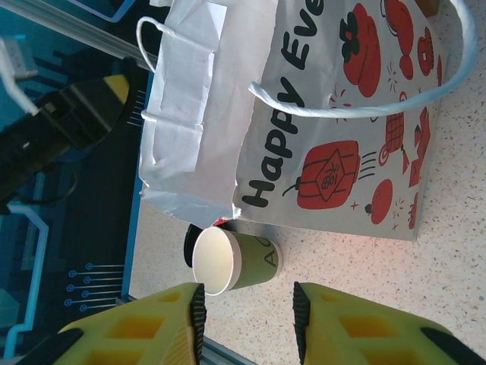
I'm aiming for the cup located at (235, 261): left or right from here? Left
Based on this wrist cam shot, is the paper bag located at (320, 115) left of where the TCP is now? Nope
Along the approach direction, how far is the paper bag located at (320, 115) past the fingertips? 8.2 centimetres
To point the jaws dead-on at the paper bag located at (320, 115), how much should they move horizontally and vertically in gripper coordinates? 3.6 centimetres to the right, then 3.8 centimetres up
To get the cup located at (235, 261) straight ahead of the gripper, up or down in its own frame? Down
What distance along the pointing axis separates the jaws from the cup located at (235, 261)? 21.3 centimetres
